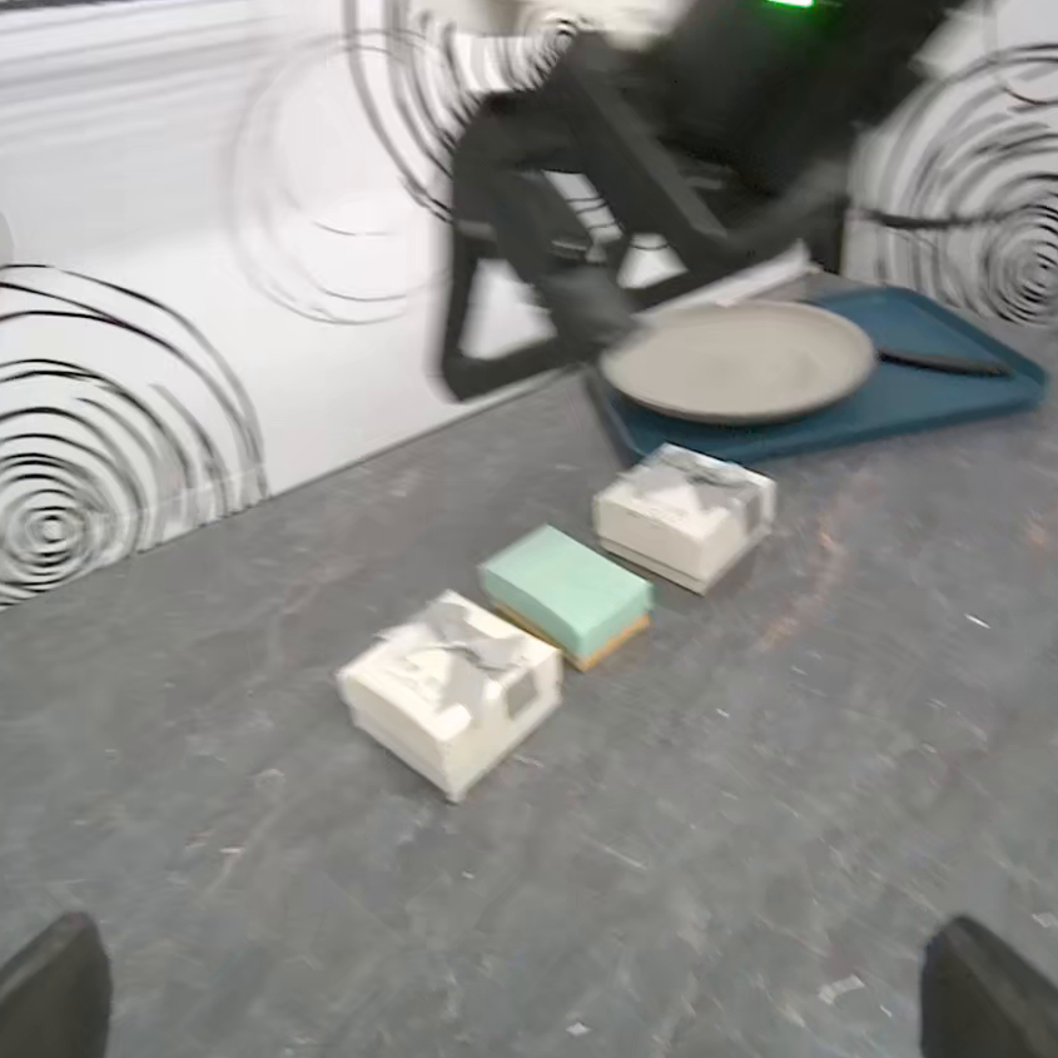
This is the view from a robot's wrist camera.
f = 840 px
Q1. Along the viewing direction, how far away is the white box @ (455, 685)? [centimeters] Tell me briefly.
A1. 37.8 centimetres or so.

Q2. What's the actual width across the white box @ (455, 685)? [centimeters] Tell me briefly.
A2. Approximately 7.8 centimetres.

